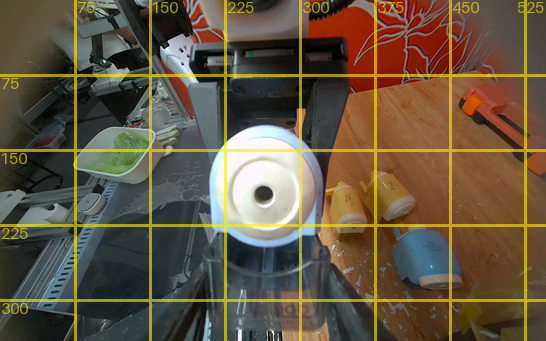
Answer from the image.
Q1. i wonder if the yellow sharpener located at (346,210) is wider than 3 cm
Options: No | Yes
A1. Yes

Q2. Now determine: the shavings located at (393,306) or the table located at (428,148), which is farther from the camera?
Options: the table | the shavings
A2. the table

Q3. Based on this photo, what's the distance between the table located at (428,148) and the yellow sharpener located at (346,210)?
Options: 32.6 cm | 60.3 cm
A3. 32.6 cm

